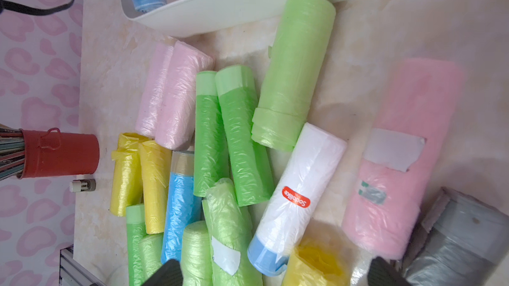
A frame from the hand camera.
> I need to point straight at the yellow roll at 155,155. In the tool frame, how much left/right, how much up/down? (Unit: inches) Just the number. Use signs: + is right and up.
(-6.8, -2.3)
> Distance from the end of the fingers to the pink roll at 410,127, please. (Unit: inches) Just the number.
4.8
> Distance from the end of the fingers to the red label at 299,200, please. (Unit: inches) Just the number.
4.1
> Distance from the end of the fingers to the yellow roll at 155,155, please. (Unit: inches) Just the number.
11.0
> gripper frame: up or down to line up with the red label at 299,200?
down
